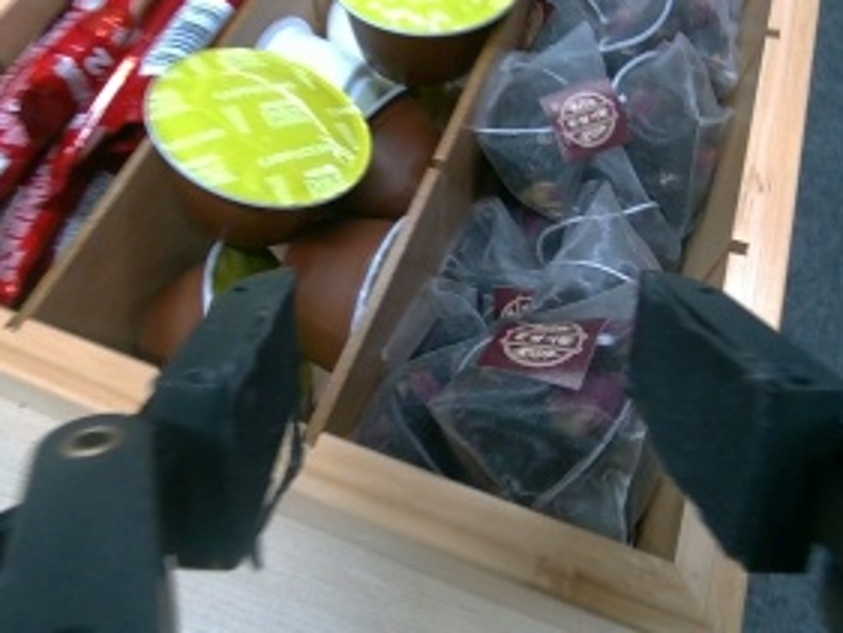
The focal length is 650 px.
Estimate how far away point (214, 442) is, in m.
0.068
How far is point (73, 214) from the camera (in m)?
0.193
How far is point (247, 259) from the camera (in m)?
0.172
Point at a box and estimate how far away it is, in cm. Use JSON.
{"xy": [49, 352], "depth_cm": 13.4}
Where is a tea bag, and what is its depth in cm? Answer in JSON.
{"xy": [679, 118], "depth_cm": 17.1}
